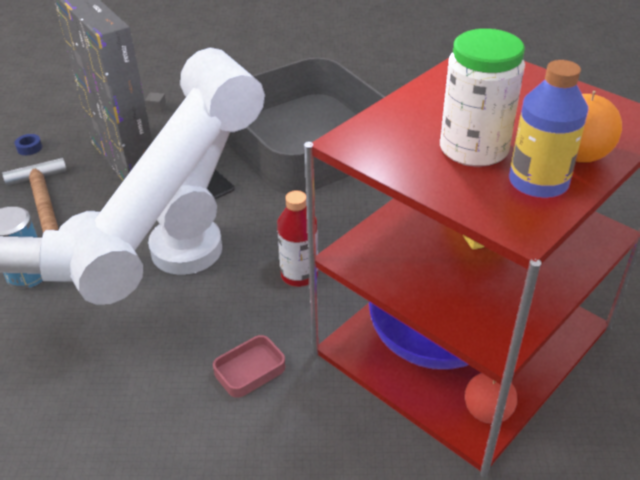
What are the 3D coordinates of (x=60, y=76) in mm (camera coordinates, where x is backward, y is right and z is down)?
(-1699, -592, -373)

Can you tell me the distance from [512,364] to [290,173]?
0.653 metres

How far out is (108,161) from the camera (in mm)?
1437

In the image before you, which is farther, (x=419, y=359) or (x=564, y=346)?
(x=564, y=346)

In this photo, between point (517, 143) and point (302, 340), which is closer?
point (517, 143)

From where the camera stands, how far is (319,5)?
1.959 m

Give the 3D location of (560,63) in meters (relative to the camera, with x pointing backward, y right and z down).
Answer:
(-0.704, 0.227, -0.167)

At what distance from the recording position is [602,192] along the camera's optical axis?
0.766 meters

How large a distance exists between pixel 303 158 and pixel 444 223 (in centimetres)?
59.6

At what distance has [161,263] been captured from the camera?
3.935ft

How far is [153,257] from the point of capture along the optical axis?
3.973 ft

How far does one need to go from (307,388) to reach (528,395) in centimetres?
30.0

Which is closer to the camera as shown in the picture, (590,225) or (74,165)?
(590,225)

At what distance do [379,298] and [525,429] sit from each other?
10.93 inches

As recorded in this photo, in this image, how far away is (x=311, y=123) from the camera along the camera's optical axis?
5.021 feet

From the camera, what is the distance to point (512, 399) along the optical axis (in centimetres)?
94.1

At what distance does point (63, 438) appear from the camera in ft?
3.215
